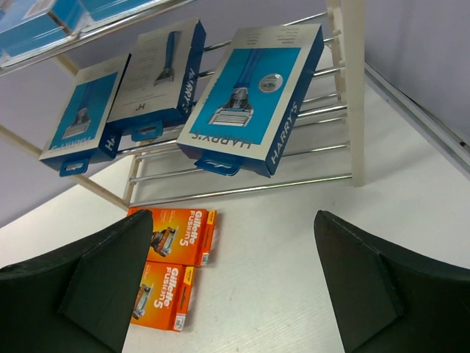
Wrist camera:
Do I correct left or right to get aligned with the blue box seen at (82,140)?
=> left
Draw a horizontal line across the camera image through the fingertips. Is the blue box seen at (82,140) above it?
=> yes
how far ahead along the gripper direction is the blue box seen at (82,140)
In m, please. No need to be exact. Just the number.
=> 0.21
